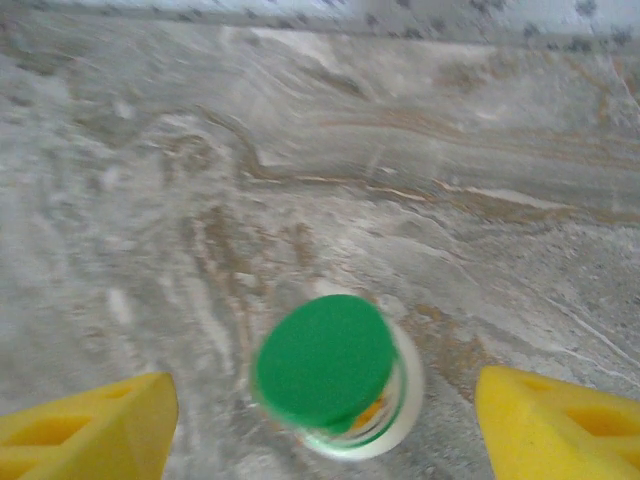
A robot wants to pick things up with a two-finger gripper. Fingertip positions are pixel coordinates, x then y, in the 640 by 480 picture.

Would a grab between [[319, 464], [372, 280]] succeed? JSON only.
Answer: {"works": true}

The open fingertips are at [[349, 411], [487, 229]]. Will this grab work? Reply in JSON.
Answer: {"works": false, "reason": "finger_hits_object"}

